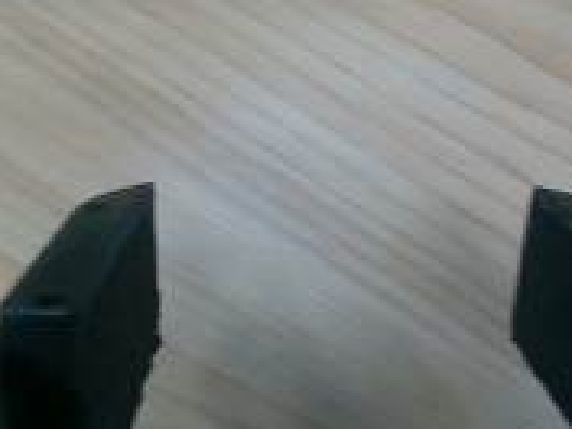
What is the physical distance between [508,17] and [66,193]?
0.106 meters

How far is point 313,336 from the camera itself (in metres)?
0.126

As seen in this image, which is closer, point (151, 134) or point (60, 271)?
point (60, 271)

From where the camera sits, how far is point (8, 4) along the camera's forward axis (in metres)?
0.163

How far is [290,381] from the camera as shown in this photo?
12.2 cm

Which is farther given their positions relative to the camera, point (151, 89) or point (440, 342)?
point (151, 89)

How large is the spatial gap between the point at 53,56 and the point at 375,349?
0.309 feet

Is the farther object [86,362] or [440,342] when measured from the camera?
[440,342]

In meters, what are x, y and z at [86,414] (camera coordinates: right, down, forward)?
(-0.020, 0.020, 0.070)

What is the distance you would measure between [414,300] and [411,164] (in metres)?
0.030

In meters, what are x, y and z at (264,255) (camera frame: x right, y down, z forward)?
(-0.004, 0.008, 0.133)

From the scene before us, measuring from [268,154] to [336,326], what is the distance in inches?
1.52

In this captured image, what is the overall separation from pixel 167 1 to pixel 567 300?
0.116 m

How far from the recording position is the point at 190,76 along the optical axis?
0.153 meters

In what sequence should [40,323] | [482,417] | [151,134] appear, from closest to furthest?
1. [40,323]
2. [482,417]
3. [151,134]

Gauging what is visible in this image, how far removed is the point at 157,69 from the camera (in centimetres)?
15.4

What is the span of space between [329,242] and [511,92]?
5.5 cm

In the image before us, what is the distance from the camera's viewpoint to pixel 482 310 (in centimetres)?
12.9

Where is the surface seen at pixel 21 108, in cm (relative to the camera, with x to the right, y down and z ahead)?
(-5.6, -2.2, 14.8)

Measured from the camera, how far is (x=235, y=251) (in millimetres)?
133

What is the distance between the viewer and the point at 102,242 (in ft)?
0.264

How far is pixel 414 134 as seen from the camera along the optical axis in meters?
0.147

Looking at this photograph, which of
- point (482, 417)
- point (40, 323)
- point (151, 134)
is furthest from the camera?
point (151, 134)
